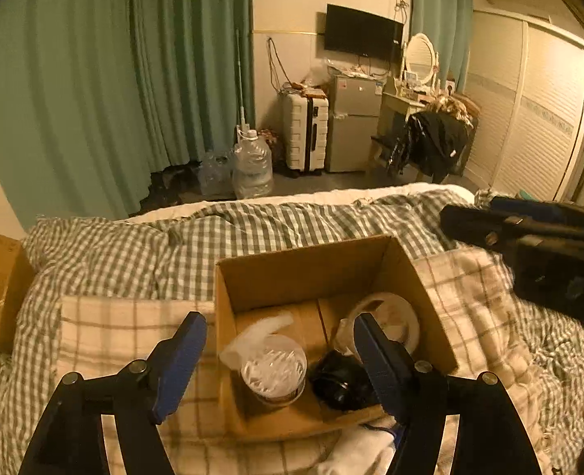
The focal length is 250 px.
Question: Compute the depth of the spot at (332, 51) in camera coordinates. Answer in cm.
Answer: About 166 cm.

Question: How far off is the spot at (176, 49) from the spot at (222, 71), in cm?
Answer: Just about 44 cm.

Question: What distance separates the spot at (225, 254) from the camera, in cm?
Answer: About 39 cm from the camera.

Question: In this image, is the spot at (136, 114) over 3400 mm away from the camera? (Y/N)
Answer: N

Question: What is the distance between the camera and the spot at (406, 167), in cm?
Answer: Estimated at 146 cm.

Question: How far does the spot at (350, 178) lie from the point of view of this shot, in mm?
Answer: Approximately 1979 mm.

